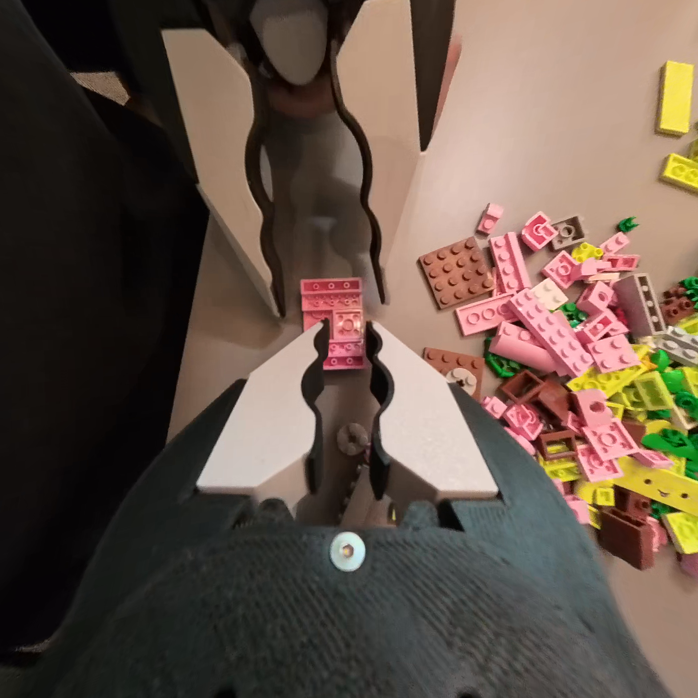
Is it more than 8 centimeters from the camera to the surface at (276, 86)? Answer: Yep.
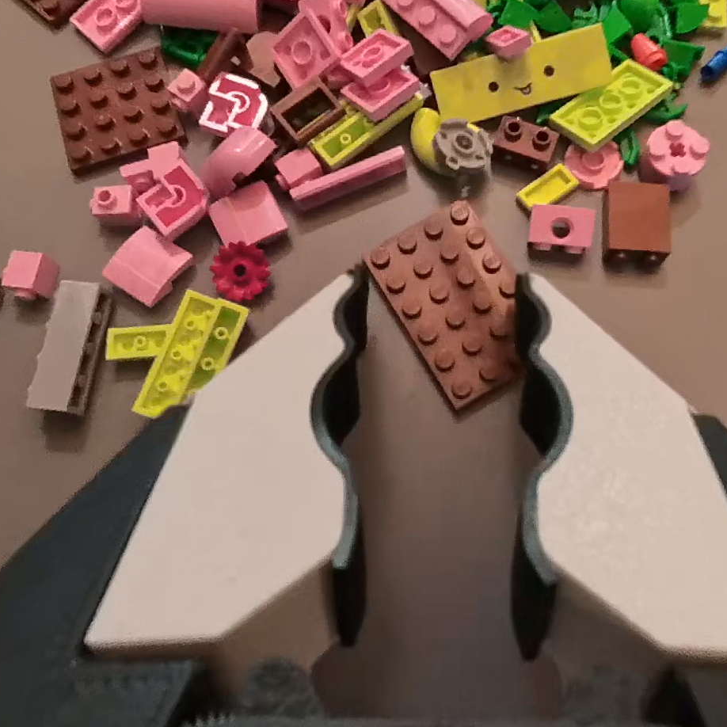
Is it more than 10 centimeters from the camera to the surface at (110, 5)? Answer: Yep.
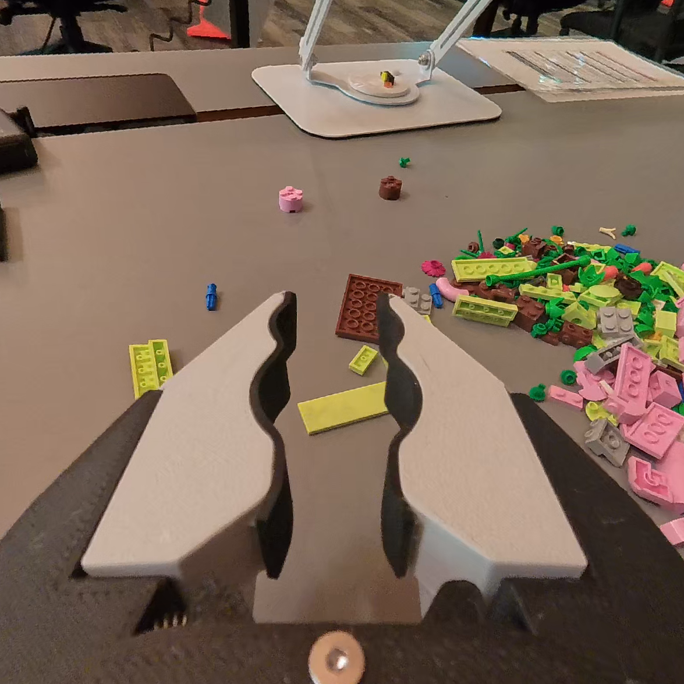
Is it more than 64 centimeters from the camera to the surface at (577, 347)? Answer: Nope.
